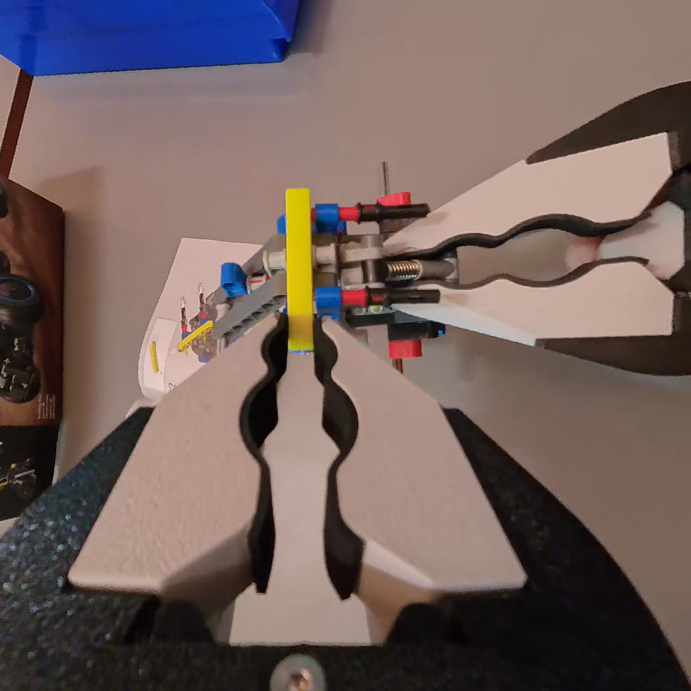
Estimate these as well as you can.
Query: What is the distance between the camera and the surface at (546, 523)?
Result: 7.5 centimetres.
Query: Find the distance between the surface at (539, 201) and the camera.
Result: 16.7 centimetres.
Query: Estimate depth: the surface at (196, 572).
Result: 6.2 centimetres.
